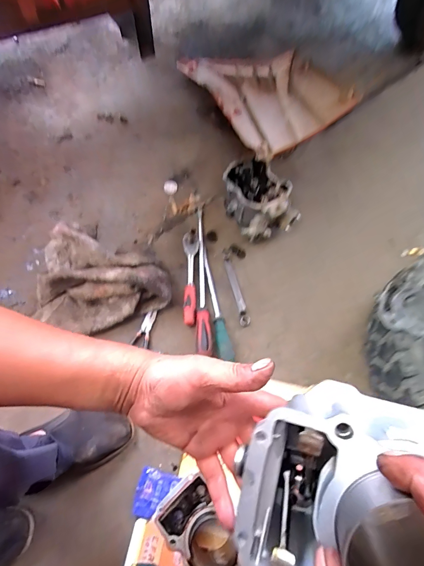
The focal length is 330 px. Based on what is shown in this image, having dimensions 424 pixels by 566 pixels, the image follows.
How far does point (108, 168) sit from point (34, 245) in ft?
0.950

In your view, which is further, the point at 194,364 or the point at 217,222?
the point at 217,222

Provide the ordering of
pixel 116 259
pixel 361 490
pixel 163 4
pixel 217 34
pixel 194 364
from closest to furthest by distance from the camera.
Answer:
pixel 361 490 → pixel 194 364 → pixel 116 259 → pixel 217 34 → pixel 163 4

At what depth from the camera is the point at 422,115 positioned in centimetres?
97.8

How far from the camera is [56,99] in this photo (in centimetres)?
101.2

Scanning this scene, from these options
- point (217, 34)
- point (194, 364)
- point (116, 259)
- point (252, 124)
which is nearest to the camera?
point (194, 364)

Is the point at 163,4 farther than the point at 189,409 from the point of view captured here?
Yes

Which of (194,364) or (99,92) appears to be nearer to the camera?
(194,364)

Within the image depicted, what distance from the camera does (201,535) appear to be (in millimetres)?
579

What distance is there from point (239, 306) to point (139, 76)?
90.7cm

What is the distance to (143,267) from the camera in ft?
2.354

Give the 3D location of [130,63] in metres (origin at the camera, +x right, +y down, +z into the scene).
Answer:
(-0.288, -0.773, 1.159)

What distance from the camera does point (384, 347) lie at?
0.642m

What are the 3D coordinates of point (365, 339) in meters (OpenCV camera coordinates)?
(0.326, 0.121, 0.699)

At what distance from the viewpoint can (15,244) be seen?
2.706ft

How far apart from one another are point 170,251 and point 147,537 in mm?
573

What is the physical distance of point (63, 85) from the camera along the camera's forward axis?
1.034 metres

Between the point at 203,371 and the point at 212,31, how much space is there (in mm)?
1449

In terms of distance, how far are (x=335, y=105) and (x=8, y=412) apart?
121.8cm

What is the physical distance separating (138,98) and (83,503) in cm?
109.8

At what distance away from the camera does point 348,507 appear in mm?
183

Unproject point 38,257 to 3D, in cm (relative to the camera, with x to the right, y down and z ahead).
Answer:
(-43.1, -6.2, 81.4)

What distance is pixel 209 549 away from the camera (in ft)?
1.850
